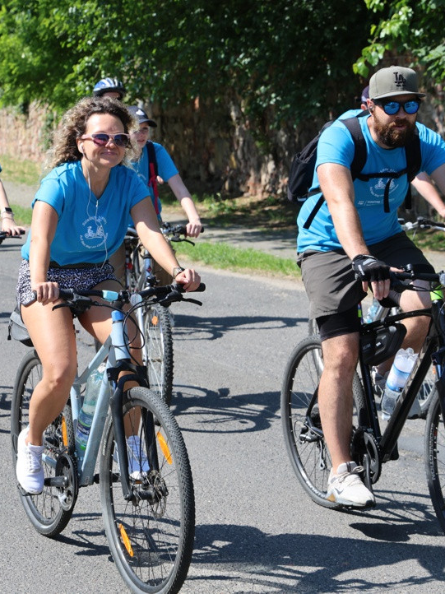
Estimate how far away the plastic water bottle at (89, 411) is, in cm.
878.1
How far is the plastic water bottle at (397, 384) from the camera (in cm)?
971.9
